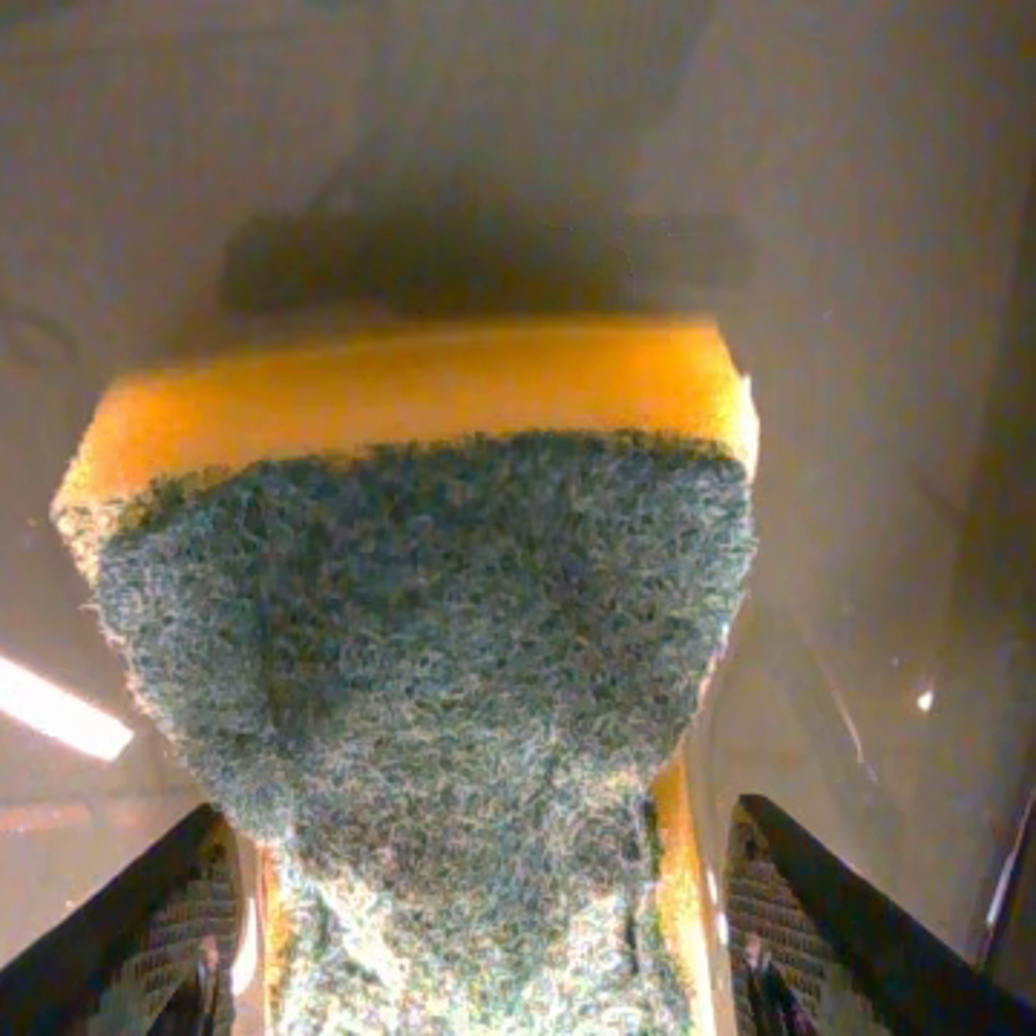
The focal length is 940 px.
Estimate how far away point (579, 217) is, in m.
0.082
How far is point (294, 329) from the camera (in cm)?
8.7
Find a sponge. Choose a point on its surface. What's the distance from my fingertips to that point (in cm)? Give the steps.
Where the fingertips would meet: pixel (479, 850), depth: about 9.5 cm
Sponge: pixel (407, 530), depth: about 7.0 cm
Ahead = object depth - fingertip depth = 7.0 - 9.5 = -2.5 cm
Right of the fingertips: about -0.5 cm
Down from the fingertips: about -3.3 cm
Distance = sqrt(ahead^2 + right^2 + down^2) = sqrt((-2.5)^2 + (-0.5)^2 + (-3.3)^2) = 4.2 cm
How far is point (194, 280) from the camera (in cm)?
8.5
